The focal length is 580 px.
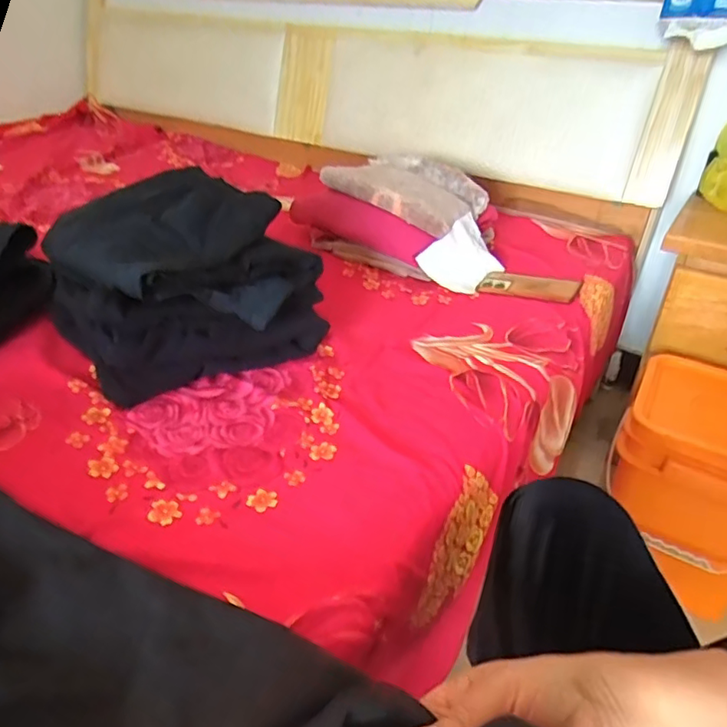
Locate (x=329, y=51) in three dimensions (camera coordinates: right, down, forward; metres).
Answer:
(-0.082, -0.746, 1.382)

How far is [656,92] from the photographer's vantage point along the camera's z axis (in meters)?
1.01

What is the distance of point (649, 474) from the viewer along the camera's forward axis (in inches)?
32.27

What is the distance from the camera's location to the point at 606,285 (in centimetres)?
96.5

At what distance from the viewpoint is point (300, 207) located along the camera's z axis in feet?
3.87

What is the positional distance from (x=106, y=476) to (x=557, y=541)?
44.1cm

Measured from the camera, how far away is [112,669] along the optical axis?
38.3 cm

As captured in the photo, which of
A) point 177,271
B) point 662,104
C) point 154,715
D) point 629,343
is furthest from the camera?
point 629,343

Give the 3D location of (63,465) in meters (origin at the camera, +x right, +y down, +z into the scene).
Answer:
(-0.312, 0.106, 0.600)

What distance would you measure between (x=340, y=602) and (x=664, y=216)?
101.9 centimetres

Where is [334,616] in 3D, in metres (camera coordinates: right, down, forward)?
(-0.022, 0.196, 0.448)

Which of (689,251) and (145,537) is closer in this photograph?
(145,537)

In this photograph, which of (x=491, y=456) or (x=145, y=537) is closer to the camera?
(x=145, y=537)

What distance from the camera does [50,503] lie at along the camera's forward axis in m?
0.55

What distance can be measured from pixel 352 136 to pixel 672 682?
1.31m

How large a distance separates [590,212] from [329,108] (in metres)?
0.69

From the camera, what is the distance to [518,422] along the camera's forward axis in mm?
681

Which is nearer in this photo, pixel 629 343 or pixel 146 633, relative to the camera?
pixel 146 633

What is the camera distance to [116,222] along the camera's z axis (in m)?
0.76

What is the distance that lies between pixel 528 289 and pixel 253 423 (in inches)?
20.60

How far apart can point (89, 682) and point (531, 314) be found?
72.2cm

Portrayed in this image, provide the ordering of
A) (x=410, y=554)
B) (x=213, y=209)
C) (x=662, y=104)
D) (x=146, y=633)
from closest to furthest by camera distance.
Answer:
(x=146, y=633)
(x=410, y=554)
(x=213, y=209)
(x=662, y=104)

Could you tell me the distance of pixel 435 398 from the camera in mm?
695
